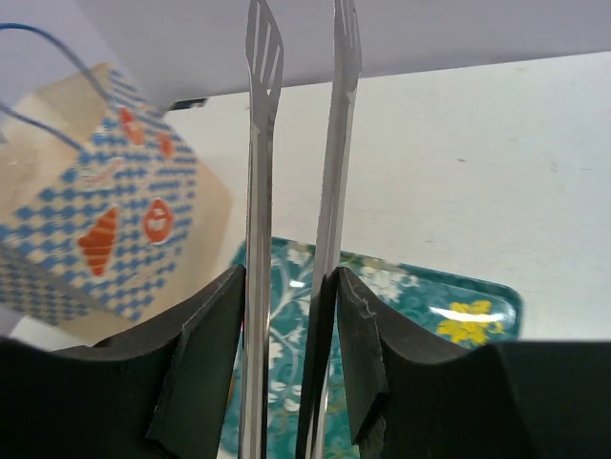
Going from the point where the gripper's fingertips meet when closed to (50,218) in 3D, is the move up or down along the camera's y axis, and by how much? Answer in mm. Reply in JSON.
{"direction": "up", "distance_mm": 31}

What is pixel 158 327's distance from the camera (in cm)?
8.6

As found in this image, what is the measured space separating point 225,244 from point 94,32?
61.6 centimetres

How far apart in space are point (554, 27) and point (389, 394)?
27.18 inches

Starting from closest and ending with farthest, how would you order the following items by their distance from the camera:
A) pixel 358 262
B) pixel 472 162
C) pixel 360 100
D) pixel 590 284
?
pixel 590 284 < pixel 358 262 < pixel 472 162 < pixel 360 100

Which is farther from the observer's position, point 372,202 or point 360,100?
point 360,100

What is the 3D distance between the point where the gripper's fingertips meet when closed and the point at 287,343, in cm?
33.1

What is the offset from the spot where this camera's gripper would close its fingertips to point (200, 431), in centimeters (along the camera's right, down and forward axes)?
(-1.8, 2.9, -6.3)

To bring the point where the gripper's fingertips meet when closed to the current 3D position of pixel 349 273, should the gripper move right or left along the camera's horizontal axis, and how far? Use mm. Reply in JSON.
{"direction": "right", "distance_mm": 22}

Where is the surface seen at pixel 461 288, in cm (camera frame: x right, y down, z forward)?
(17.7, 6.0, 42.2)

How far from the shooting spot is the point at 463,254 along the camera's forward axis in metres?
0.45

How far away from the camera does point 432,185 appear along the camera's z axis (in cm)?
52.1

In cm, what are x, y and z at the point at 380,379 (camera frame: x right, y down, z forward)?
(1.3, 2.5, 6.5)

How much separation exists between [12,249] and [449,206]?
0.48 metres

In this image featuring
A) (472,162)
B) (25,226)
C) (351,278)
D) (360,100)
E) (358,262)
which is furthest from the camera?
(360,100)

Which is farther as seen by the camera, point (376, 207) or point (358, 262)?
point (376, 207)

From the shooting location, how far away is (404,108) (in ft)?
2.06

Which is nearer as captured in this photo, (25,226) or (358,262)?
(25,226)

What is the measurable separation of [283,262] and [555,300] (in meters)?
0.33

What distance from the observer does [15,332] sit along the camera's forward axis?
0.66 m

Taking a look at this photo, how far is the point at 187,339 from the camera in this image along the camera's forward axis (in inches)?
3.07

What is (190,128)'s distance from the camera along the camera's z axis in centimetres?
84.1

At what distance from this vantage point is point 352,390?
99 millimetres

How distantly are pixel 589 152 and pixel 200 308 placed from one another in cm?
54.5

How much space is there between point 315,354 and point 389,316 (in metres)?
0.05

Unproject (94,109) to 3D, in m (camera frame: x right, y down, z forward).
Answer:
(-0.300, -0.178, 0.525)

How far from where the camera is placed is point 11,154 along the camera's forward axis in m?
0.45
